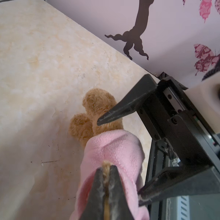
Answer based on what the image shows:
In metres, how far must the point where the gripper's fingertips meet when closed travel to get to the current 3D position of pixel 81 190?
0.034

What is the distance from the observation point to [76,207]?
0.369 feet

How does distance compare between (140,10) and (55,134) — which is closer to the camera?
(55,134)

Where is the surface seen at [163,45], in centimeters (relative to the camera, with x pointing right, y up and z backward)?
(24.5, 28.0, -57.1)

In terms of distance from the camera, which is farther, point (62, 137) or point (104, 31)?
point (104, 31)

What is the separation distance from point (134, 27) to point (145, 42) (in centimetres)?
8.1

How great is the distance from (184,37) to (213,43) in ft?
0.360

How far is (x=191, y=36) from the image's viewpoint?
0.512m

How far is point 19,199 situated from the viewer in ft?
0.702

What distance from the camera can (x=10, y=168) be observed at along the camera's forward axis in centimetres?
22.7

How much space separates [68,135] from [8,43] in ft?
1.080

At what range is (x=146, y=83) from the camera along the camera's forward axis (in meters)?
0.141

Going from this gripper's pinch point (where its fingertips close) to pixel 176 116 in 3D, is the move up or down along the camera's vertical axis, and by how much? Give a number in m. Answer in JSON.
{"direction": "up", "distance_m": 0.040}

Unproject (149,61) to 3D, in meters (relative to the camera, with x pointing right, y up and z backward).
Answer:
(0.201, 0.240, -0.642)

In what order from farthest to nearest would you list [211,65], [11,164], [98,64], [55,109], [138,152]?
1. [211,65]
2. [98,64]
3. [55,109]
4. [11,164]
5. [138,152]

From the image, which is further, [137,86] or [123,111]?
[123,111]

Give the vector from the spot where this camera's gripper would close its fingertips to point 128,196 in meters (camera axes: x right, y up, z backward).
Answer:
(0.019, -0.016, -0.003)

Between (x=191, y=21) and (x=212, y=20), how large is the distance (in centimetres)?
6.8

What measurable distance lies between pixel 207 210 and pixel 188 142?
14.02 inches

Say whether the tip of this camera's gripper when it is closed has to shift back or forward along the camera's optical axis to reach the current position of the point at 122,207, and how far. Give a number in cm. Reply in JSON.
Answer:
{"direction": "back", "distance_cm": 3.3}

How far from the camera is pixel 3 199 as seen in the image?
0.206 m

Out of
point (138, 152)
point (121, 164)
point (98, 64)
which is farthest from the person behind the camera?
point (98, 64)

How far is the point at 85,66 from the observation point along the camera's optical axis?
44.2 centimetres

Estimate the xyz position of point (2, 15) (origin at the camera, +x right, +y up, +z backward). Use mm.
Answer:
(-377, 307, -400)

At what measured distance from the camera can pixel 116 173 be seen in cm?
8.6

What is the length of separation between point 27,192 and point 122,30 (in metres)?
0.656

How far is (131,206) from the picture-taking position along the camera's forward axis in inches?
3.82
